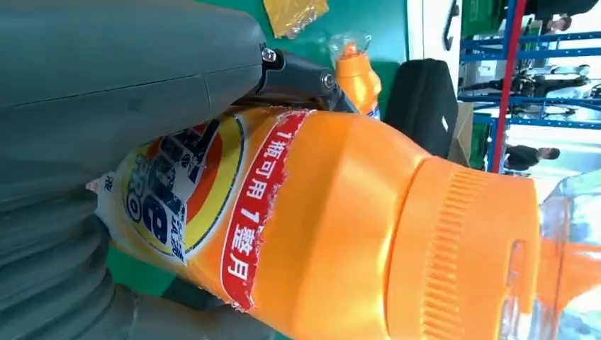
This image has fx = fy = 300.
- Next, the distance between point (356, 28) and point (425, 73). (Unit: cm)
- ~19.0 cm.
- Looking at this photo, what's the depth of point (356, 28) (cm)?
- ~50.5 cm.
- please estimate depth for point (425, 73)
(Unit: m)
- ~0.606 m.
